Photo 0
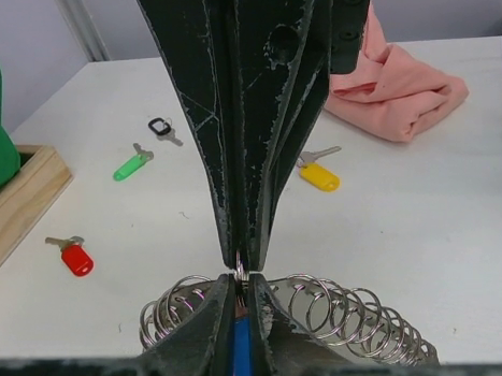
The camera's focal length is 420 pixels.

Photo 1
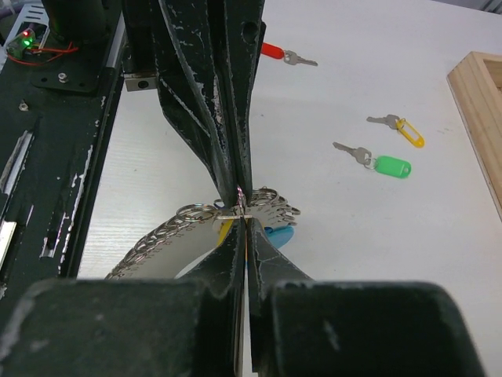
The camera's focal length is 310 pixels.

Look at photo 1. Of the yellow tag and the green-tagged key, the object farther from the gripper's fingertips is the yellow tag.
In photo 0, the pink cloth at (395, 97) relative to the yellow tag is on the right.
